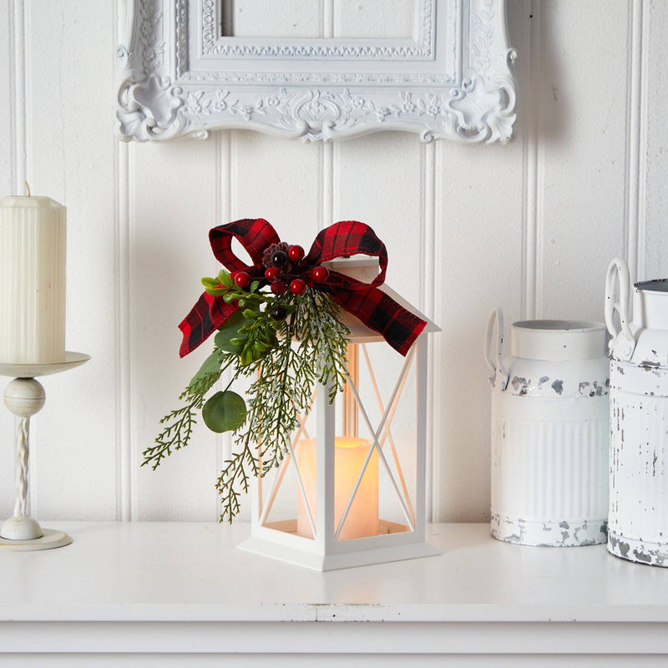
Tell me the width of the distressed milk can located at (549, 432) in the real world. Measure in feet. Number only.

0.3

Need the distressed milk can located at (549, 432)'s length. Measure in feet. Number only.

0.7

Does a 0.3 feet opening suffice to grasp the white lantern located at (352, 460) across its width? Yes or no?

no

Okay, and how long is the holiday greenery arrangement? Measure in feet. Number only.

0.9

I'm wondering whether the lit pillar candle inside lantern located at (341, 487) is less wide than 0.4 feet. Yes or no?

yes

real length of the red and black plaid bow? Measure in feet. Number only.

0.6

